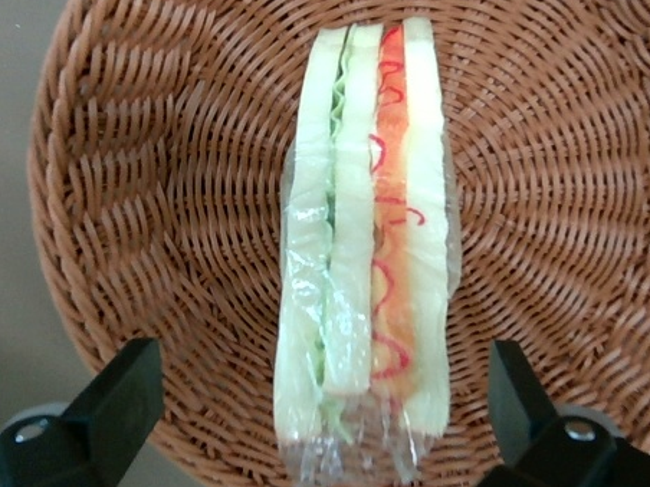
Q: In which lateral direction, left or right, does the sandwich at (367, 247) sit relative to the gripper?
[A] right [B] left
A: [A]
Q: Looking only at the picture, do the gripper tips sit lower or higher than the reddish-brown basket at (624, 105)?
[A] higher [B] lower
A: [B]
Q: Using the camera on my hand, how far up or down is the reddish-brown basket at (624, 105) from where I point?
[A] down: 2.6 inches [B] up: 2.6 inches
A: [B]
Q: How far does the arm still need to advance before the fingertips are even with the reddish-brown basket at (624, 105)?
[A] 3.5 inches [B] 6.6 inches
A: [A]
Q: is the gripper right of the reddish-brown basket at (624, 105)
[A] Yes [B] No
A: [B]
